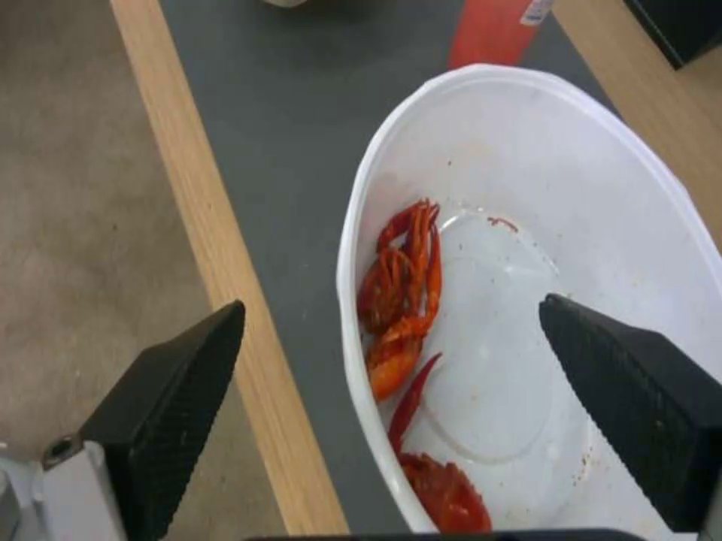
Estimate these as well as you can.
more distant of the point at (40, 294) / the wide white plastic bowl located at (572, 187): The point at (40, 294).
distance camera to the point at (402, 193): 0.250 m.
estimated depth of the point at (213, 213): 0.258 m.
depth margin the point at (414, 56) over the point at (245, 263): 0.094 m.
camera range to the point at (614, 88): 0.407 m.
